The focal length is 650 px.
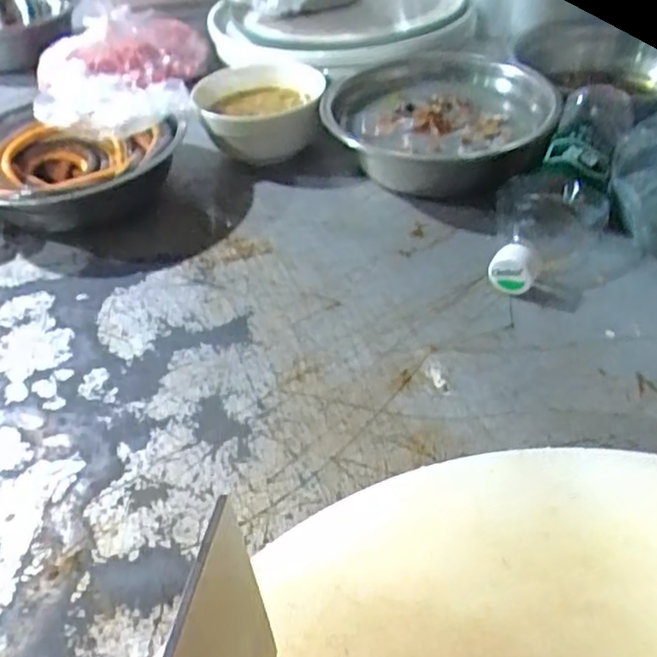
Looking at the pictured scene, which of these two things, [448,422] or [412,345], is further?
[412,345]

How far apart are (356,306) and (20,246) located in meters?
0.295

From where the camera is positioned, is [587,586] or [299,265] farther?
[299,265]

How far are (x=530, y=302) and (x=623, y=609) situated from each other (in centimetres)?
24.1

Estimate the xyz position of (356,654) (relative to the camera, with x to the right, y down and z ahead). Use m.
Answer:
(0.011, 0.128, 0.255)

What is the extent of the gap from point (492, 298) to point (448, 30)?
370mm

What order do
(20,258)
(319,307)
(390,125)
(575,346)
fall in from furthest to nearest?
(390,125) → (20,258) → (319,307) → (575,346)

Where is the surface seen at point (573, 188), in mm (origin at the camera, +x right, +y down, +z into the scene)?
(193, -111, 511)

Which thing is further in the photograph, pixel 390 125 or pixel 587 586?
pixel 390 125

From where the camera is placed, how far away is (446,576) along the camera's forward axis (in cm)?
27.6

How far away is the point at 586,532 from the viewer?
28.7 cm

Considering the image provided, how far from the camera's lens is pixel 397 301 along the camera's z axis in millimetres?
480

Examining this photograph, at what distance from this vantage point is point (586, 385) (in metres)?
0.402

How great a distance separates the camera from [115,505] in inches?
14.35

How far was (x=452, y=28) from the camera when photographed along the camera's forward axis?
692 mm

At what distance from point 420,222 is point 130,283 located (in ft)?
0.805

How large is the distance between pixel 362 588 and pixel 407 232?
33.4 cm

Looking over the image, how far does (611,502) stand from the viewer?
0.977 ft

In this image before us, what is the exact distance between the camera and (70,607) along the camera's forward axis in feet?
1.057

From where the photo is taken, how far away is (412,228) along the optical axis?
21.49 inches

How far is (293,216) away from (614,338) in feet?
0.914

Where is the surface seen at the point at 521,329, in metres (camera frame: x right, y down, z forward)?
(0.132, 0.001, 0.444)

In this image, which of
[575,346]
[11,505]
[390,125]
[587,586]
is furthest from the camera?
[390,125]
